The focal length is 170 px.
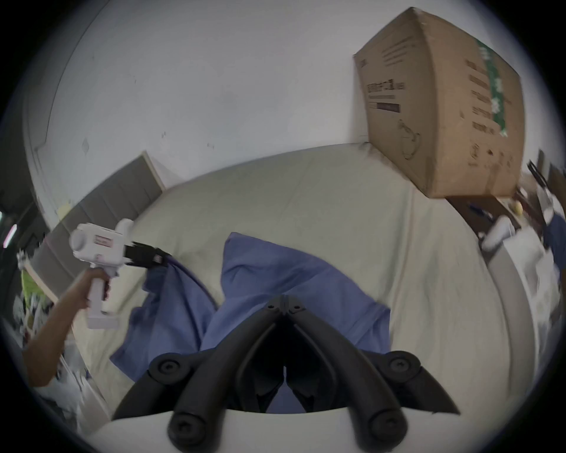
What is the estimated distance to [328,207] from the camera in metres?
0.393

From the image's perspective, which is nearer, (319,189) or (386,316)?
(386,316)

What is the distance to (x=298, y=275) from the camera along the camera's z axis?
0.257 meters

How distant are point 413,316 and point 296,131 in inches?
36.53

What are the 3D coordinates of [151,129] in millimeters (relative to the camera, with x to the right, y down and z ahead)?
(-962, -710, 838)

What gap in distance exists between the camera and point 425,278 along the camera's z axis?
194 mm

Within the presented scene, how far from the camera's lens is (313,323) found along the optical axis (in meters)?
0.073

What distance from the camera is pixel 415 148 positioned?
345 mm

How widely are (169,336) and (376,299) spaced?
33.4 cm

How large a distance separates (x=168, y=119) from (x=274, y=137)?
0.748 meters

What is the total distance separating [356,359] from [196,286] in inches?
12.06

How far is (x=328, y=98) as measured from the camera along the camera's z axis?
679mm

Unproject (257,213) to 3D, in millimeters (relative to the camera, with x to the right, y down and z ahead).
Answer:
(-69, -37, 451)

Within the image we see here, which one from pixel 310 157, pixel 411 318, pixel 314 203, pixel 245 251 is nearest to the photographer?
pixel 411 318

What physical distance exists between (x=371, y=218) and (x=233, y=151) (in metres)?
0.901

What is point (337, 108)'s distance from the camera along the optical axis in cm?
70.7

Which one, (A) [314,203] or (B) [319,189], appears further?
(B) [319,189]

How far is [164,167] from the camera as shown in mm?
1050

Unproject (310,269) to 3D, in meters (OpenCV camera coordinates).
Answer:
(0.044, 0.067, 0.257)

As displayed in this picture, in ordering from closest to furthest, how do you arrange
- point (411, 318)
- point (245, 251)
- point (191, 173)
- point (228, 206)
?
point (411, 318) < point (245, 251) < point (228, 206) < point (191, 173)

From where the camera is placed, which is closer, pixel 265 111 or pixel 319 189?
pixel 319 189

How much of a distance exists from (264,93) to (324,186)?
659 mm

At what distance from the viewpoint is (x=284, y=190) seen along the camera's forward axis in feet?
1.694
